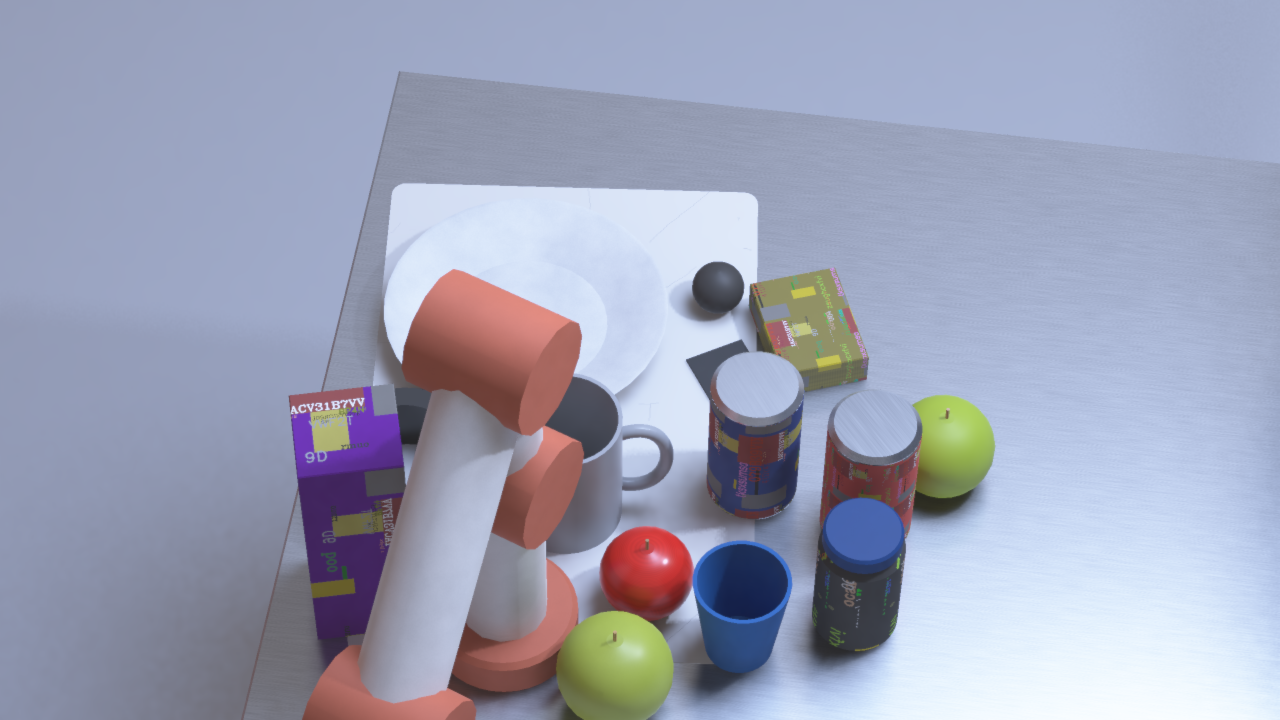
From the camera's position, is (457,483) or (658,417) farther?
(658,417)

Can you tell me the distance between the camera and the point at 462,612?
2086 millimetres

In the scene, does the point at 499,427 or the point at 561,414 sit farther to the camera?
the point at 561,414

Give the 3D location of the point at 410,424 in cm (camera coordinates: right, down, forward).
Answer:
(-16.8, 4.7, 241.0)

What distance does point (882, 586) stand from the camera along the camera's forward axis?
7.406 ft

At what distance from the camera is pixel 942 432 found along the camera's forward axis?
7.731ft

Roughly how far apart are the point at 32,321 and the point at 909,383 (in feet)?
3.888

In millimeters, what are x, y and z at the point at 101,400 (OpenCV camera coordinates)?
(-534, 40, 3266)

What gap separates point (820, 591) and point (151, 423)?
1.142m

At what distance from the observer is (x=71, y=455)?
10.578 feet

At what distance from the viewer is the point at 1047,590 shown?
235.5 cm

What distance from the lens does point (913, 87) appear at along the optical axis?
11.587 feet

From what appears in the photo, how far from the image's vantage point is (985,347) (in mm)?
2490

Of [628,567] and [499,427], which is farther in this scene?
[628,567]

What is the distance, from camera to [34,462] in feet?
10.559

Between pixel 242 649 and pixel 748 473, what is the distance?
2.929 feet

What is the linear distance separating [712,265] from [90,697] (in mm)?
888
